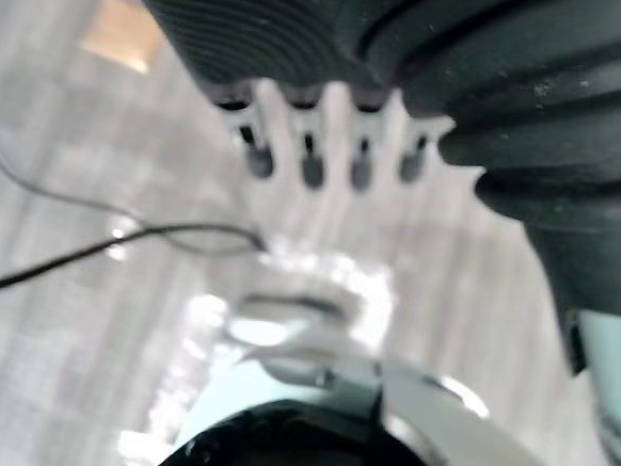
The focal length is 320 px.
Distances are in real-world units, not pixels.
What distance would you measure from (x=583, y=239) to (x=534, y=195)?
0.038ft

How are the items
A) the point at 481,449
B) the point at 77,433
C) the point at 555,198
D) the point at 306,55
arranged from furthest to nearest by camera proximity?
the point at 77,433 → the point at 481,449 → the point at 306,55 → the point at 555,198

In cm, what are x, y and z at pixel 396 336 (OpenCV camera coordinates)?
(16.7, 20.1, 61.0)

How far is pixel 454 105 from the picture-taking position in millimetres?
65

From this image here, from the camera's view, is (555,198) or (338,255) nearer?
(555,198)

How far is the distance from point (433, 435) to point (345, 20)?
15.1 cm

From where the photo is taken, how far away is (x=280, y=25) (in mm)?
73

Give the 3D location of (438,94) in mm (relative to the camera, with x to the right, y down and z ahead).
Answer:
(26, -28, 65)

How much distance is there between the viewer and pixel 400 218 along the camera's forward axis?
2.081 feet

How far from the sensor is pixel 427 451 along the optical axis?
12.4 centimetres

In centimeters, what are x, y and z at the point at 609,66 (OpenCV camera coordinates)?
(4.3, -2.4, 4.6)

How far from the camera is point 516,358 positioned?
2.090 ft

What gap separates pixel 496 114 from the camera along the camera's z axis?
0.060 m

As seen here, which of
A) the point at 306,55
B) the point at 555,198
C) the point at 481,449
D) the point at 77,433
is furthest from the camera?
the point at 77,433

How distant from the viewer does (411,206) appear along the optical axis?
0.640 m

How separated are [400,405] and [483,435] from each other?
0.049m

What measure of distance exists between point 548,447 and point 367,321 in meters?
0.471

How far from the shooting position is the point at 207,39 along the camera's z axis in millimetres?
81

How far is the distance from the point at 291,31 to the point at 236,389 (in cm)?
15.4

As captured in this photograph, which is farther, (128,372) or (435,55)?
(128,372)

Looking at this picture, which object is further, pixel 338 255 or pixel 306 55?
pixel 338 255

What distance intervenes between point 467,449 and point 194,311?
515mm

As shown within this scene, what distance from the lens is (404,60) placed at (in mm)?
66
